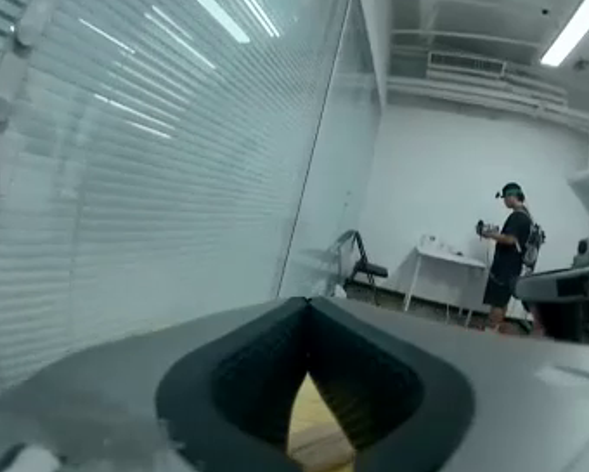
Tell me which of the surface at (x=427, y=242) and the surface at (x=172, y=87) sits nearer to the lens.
The surface at (x=172, y=87).
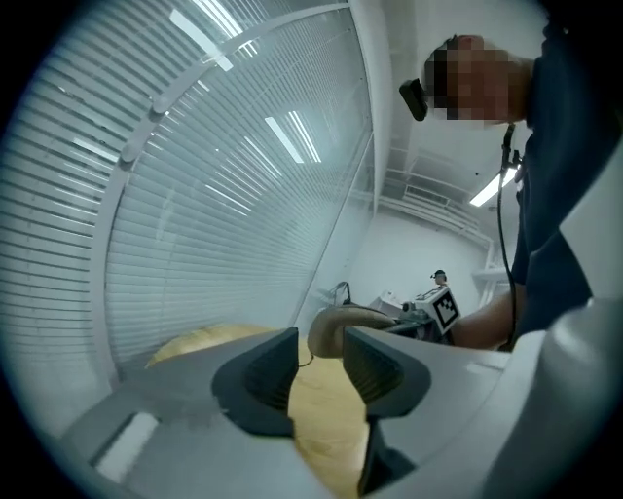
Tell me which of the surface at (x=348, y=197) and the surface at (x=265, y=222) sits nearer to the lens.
The surface at (x=265, y=222).
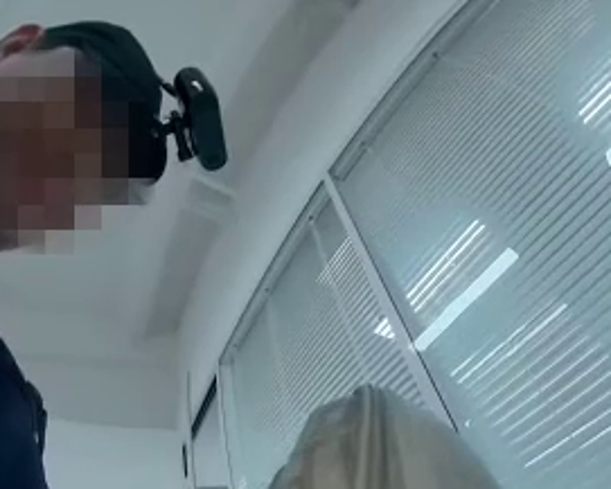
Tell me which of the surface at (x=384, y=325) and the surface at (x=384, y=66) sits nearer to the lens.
The surface at (x=384, y=325).
